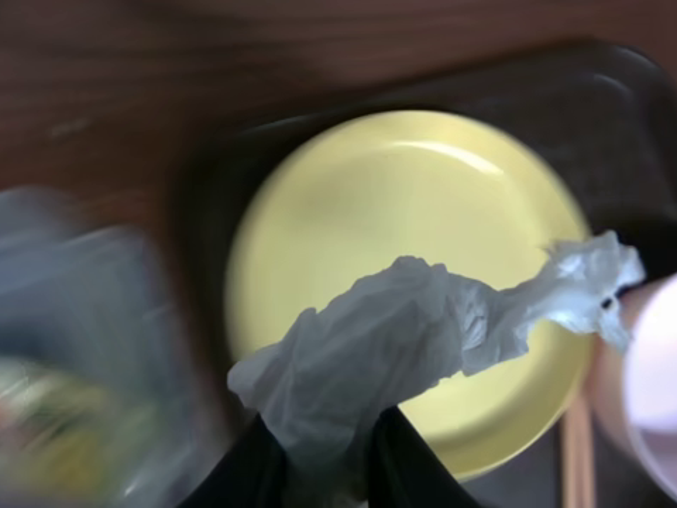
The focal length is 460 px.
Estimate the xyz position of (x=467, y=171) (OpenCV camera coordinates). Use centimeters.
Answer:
(6.9, -4.4, 24.8)

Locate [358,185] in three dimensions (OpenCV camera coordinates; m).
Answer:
(0.011, -0.037, 0.247)

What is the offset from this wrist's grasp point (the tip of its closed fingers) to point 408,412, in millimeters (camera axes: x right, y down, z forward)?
(40, 49, 144)

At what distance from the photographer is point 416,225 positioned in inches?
9.85

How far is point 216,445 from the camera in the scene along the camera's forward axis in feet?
0.745

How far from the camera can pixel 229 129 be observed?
9.67 inches

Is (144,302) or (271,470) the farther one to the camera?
(144,302)

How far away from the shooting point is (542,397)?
240 millimetres

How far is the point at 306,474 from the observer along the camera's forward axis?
0.253 feet

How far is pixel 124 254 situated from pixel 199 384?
0.076 metres

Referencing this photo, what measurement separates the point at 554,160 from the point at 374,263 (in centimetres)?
12.3

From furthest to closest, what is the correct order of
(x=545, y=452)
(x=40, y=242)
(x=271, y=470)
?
(x=545, y=452) → (x=40, y=242) → (x=271, y=470)

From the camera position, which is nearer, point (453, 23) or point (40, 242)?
point (40, 242)

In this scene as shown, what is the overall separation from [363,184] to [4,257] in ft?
0.612

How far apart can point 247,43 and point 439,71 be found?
0.110 metres

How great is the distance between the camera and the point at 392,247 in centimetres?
24.8

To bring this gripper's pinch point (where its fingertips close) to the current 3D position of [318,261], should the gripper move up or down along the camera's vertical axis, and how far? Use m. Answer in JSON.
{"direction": "up", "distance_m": 0.030}

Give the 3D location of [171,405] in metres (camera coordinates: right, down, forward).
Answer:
(-0.083, 0.075, 0.224)

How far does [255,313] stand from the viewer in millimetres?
234

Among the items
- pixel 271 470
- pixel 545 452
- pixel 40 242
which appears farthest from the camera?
pixel 545 452

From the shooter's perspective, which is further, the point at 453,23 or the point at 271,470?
the point at 453,23

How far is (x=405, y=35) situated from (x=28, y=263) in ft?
0.778

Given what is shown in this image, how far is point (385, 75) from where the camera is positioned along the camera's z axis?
0.260 m

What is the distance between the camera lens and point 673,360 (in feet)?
0.865

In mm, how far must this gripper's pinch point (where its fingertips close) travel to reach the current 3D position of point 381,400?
19

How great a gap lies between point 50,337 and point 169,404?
0.068 meters

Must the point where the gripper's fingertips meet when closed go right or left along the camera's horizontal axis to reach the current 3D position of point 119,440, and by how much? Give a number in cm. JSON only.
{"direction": "left", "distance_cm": 10.3}
